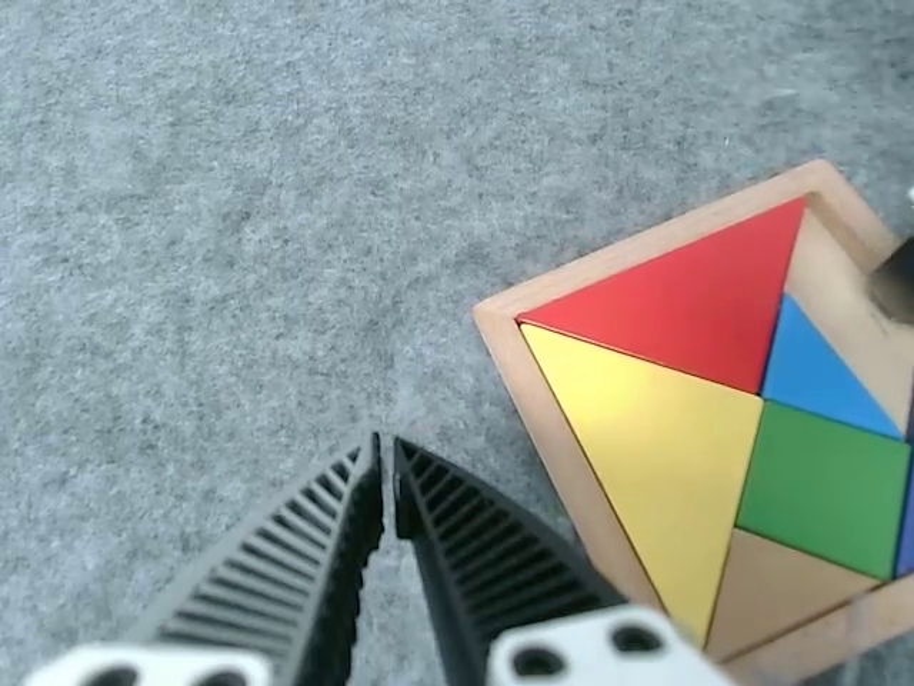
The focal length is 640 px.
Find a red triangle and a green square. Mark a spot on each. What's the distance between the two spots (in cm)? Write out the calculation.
Red triangle: pixel (687, 307), depth ≈ 19.5 cm
Green square: pixel (829, 488), depth ≈ 16.9 cm
Offset across the image ≈ 5.6 cm
Depth offset = 19.5 - 16.9 = 2.6 cm
Distance = sqrt(offset across the image^2 + depth offset^2) = sqrt(5.6^2 + 2.6^2) = 6.2 cm
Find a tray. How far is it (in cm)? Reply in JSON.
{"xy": [644, 253], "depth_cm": 20.4}
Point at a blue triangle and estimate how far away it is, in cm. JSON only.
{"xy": [814, 375], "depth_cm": 18.2}
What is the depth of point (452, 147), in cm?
23.5
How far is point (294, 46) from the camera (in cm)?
26.7
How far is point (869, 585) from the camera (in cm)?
15.9
